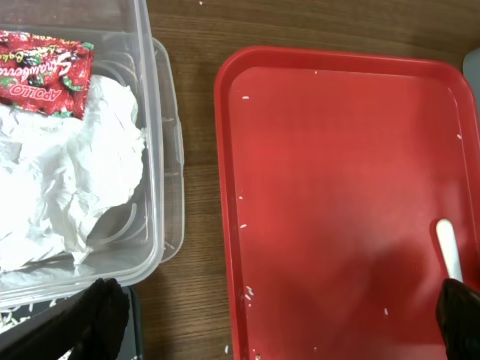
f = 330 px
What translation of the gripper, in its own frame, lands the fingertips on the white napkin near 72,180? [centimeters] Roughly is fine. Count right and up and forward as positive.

[-14, -2, 12]

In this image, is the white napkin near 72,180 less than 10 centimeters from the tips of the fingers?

No

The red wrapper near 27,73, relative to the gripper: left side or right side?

left

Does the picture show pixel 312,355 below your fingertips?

Yes

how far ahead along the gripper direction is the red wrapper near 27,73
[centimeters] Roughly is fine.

16

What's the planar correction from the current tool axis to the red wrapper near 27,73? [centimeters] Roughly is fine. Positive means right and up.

[-18, 4]

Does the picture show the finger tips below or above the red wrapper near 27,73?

Below

